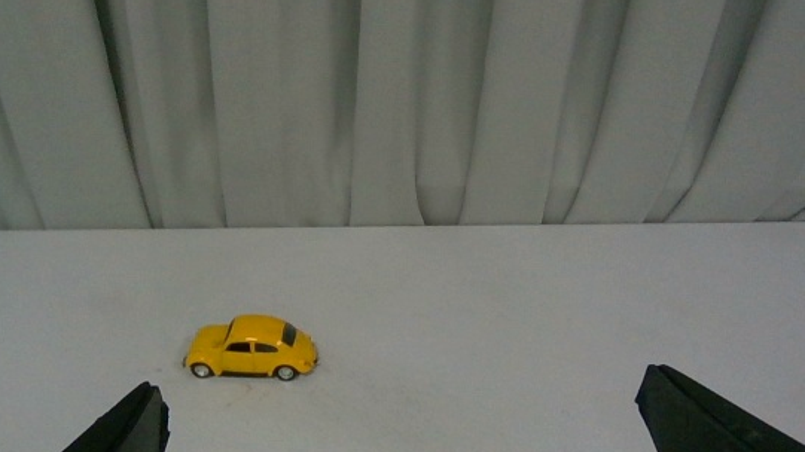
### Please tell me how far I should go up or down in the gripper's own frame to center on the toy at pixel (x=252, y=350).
down 22.6 cm

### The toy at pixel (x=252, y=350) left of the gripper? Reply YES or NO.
YES

